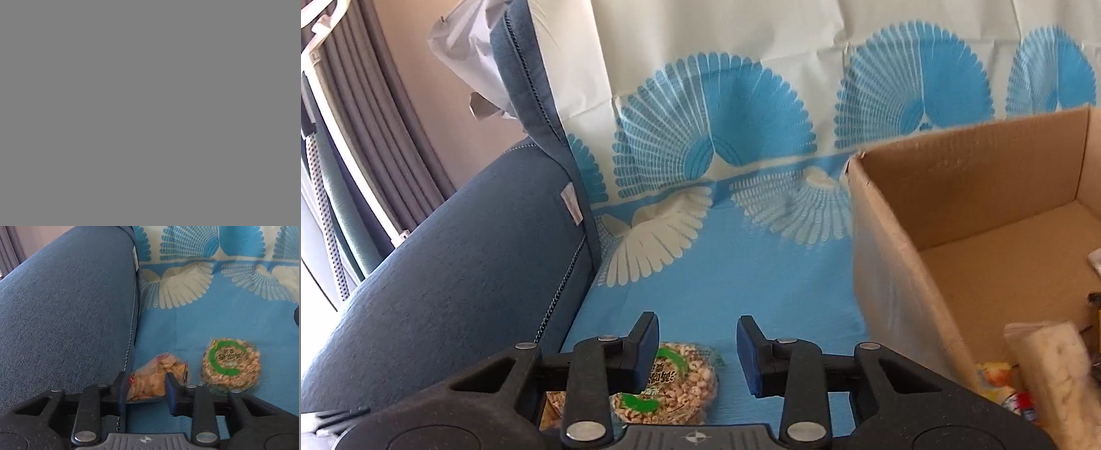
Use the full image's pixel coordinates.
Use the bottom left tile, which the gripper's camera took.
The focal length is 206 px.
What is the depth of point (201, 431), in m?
0.06
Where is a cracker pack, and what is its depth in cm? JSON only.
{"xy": [158, 380], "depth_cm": 22.5}
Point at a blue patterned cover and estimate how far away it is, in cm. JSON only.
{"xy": [236, 322], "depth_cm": 33.4}
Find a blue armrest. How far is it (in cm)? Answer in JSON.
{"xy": [48, 319], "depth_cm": 15.1}
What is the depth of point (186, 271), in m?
0.45
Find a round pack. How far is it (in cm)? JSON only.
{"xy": [231, 363], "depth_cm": 24.2}
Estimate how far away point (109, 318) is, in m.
0.21
